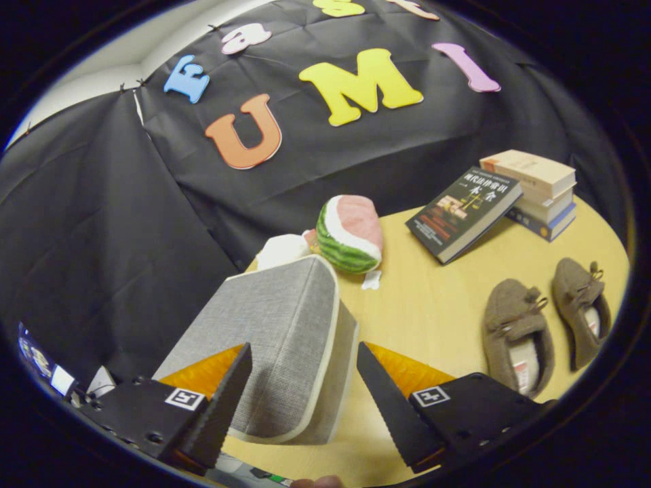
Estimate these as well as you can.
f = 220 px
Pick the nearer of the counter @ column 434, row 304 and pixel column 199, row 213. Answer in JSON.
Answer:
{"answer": "counter @ column 434, row 304"}
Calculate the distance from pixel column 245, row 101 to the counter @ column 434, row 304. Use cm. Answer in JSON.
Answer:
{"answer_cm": 96.8}
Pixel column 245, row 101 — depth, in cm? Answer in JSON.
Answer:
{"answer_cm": 63.9}
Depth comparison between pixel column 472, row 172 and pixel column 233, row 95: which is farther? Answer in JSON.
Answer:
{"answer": "pixel column 233, row 95"}
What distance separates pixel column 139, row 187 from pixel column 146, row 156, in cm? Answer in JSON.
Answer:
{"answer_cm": 20.2}
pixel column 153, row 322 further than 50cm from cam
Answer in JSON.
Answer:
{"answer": true}
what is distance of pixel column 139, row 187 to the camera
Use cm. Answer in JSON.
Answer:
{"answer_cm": 68.3}
